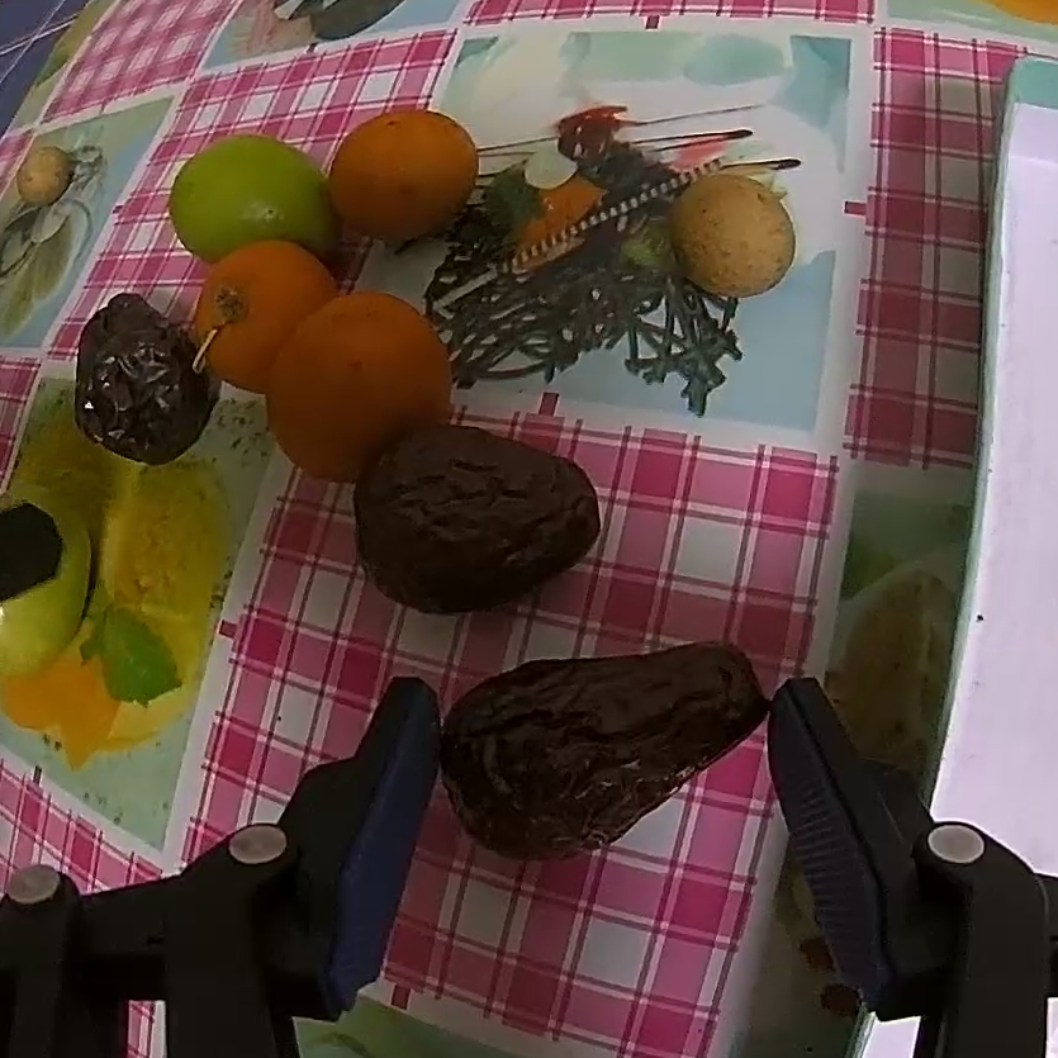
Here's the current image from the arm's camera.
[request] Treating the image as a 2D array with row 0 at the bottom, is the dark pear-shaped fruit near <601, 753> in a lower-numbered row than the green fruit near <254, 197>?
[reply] yes
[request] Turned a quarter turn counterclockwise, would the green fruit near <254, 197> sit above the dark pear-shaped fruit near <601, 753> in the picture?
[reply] no
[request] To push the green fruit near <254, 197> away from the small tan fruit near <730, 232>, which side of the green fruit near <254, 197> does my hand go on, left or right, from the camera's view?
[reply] right
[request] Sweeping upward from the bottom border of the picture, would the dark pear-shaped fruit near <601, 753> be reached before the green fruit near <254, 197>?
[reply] yes
